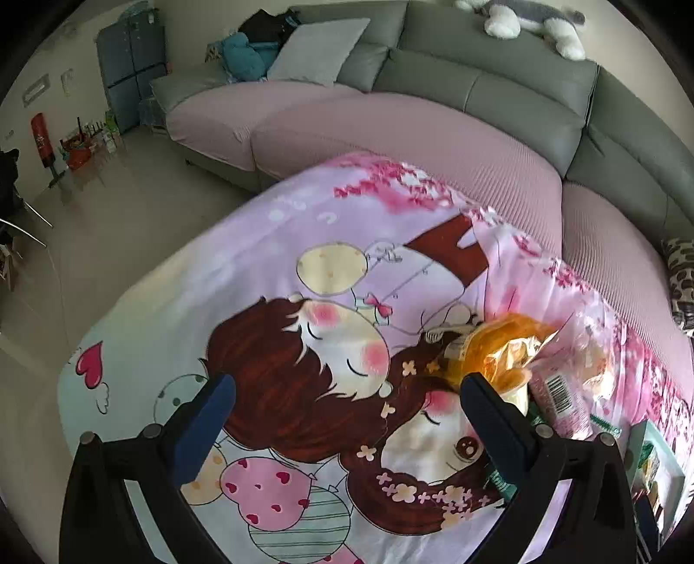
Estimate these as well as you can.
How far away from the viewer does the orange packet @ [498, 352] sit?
The orange packet @ [498, 352] sits about 168 mm away.
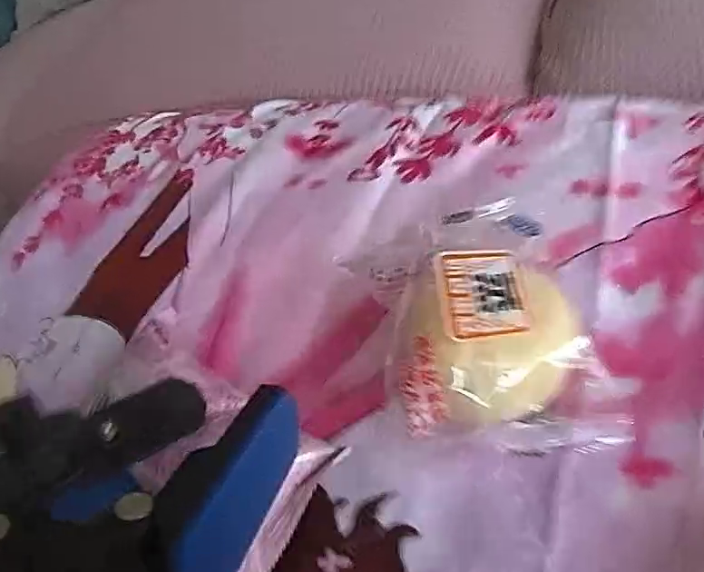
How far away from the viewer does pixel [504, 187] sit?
Pixel [504, 187] sits about 244 mm away.
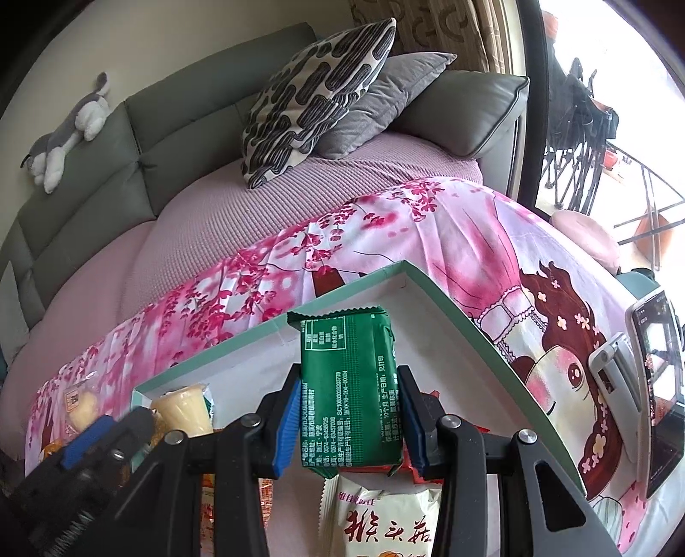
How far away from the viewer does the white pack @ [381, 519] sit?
The white pack @ [381, 519] sits about 107 mm away.
